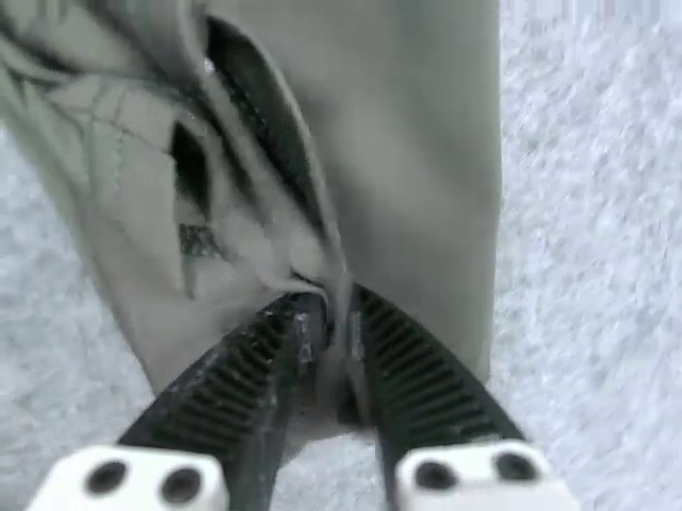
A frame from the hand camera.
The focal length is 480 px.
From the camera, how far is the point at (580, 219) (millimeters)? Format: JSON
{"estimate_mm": 173}
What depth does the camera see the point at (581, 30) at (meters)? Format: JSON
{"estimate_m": 0.139}
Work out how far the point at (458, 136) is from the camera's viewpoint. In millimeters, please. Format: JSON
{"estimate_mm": 146}
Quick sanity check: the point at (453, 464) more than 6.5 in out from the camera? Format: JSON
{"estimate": false}
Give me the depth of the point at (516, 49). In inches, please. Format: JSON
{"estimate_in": 5.5}
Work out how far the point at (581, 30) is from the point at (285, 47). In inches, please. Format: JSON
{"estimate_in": 3.4}
